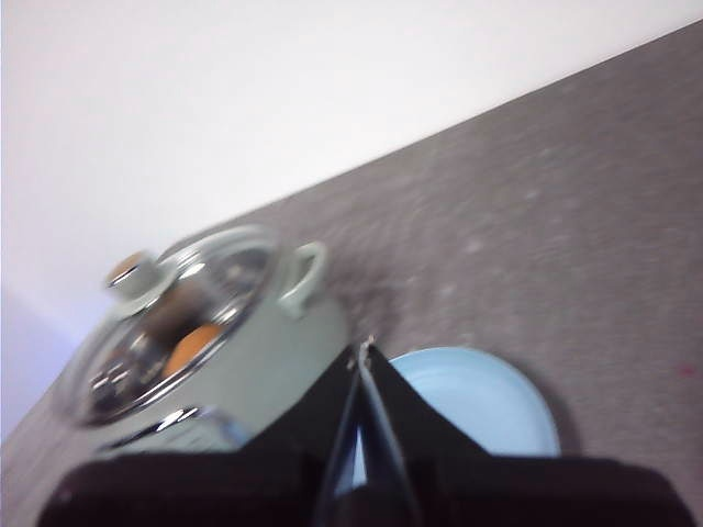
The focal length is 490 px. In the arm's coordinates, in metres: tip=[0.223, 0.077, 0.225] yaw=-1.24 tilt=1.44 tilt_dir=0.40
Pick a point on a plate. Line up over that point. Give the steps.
Plate: pixel (483, 405)
Where the gripper would land: below the image
Error right in the image ~ -0.003 m
Error up in the image ~ 0.154 m
Image right, in the arm's axes = (cos(yaw), sin(yaw)) = (cos(-1.24), sin(-1.24)) = (0.325, -0.946)
Image up, in the arm's axes = (-sin(yaw), cos(yaw)) = (0.946, 0.325)
Move = error right * image right + error up * image up = -0.003 * (0.325, -0.946) + 0.154 * (0.946, 0.325) = (0.145, 0.053) m
Target = tip + move = (0.223, 0.077) + (0.145, 0.053) = (0.368, 0.130) m
Length of the move = sqrt(0.145**2 + 0.053**2) = 0.154 m
Lined up before the move (within 0.02 m)? 0.154 >= 0.02, so no
